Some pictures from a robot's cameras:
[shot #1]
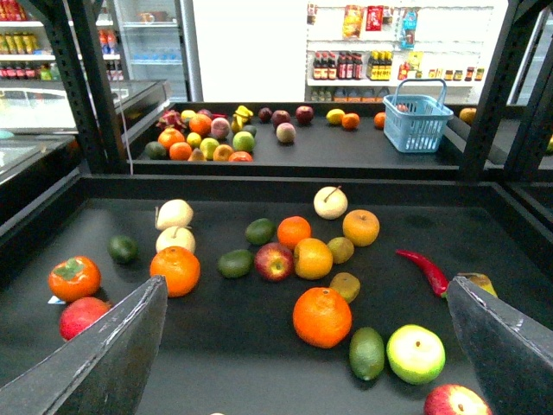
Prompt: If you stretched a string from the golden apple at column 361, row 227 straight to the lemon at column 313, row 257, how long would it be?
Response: approx 16.5 cm

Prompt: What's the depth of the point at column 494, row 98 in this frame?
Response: 87.6 cm or so.

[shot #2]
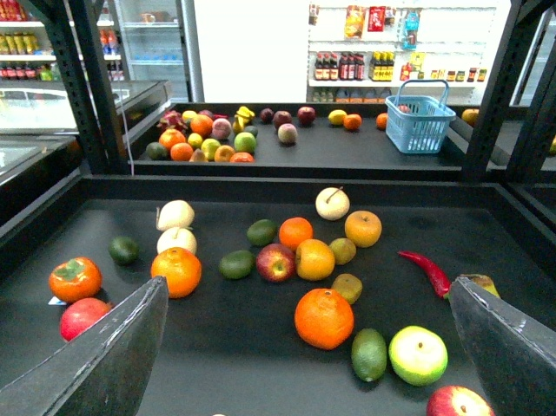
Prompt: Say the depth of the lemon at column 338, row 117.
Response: The lemon at column 338, row 117 sits about 157.9 cm away.

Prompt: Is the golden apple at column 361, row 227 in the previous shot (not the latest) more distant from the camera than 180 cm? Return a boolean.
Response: false

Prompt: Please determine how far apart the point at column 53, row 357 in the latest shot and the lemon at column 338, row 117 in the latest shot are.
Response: My estimate is 161.4 cm.

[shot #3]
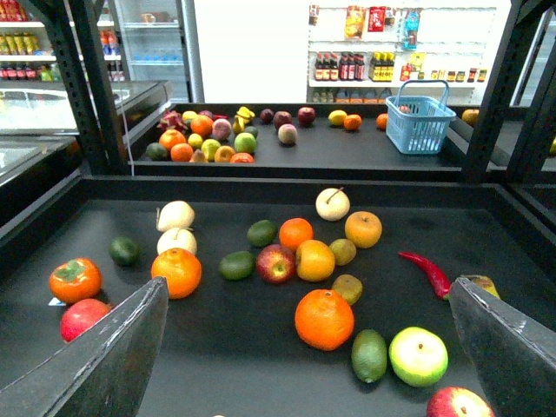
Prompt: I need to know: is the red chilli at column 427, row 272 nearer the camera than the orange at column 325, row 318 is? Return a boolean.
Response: false

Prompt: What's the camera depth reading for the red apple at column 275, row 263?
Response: It's about 68.0 cm away.

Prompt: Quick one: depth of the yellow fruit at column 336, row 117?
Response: About 158.2 cm.

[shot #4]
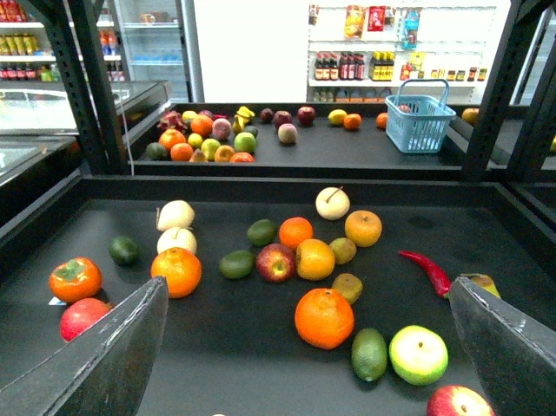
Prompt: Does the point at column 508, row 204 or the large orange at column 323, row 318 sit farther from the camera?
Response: The farther one is the point at column 508, row 204.

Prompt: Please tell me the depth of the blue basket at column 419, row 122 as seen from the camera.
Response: The blue basket at column 419, row 122 sits about 125.6 cm away.

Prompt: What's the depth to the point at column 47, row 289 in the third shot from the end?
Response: Looks like 70.2 cm.

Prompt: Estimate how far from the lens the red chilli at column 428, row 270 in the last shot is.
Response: 71.6 cm from the camera.

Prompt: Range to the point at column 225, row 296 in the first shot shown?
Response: Approximately 67.7 cm.

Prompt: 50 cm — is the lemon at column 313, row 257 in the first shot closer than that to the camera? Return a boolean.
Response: false

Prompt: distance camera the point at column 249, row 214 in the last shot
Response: About 93.4 cm.

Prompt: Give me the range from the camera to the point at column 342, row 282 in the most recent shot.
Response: 65.2 cm, roughly.

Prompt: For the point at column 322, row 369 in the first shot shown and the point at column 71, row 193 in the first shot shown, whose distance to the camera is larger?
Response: It would be the point at column 71, row 193 in the first shot shown.

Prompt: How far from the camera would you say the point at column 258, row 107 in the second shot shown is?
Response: Its depth is about 169.0 cm.

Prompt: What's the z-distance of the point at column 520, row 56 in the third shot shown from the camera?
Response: I'd say 81.4 cm.

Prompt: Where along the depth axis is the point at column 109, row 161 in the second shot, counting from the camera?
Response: 101.6 cm.

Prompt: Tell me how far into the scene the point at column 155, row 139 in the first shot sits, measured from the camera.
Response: 142.9 cm, roughly.

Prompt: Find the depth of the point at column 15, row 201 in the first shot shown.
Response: I'd say 82.1 cm.

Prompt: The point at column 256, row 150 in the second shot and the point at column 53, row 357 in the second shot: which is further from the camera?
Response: Farther: the point at column 256, row 150 in the second shot

